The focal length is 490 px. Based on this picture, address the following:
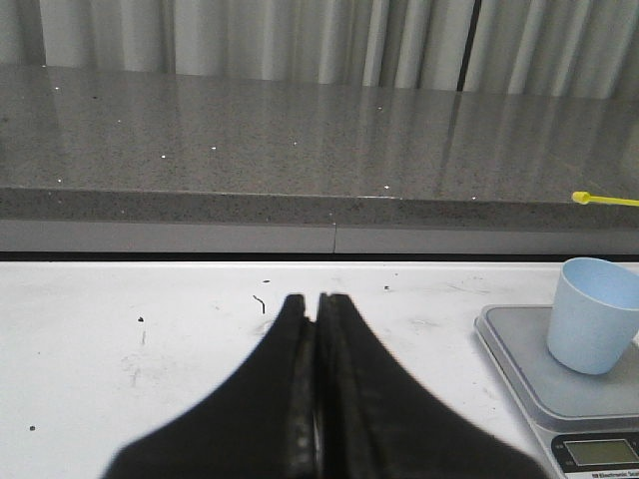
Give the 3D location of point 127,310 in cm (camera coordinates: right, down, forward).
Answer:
(-20.4, 9.9, 52.1)

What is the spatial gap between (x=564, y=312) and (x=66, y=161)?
58.6cm

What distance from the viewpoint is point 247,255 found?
625 mm

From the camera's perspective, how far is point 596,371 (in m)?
0.43

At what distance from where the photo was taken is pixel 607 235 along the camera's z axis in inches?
26.38

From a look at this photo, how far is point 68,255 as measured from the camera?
1.963ft

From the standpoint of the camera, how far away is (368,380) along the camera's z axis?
80 millimetres

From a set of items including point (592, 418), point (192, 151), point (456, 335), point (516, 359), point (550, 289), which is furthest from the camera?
point (192, 151)

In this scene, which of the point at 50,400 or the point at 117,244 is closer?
the point at 50,400

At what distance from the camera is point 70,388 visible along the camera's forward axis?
42.6cm

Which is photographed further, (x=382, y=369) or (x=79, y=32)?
(x=79, y=32)

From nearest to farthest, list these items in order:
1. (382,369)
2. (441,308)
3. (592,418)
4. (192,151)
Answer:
1. (382,369)
2. (592,418)
3. (441,308)
4. (192,151)

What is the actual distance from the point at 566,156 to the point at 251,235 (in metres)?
0.53

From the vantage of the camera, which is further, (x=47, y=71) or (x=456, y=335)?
(x=47, y=71)

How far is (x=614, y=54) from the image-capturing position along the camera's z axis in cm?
117.4

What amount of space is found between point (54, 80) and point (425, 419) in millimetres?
1087

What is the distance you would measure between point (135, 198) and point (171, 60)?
0.65 metres

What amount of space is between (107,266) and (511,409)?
46.6 centimetres

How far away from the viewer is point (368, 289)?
58.8cm

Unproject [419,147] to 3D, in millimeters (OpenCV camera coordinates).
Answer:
(157, -111, 775)

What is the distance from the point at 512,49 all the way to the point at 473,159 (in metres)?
0.56

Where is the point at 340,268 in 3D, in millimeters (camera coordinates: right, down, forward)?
(26, 66, 626)

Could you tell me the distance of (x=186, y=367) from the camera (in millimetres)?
456
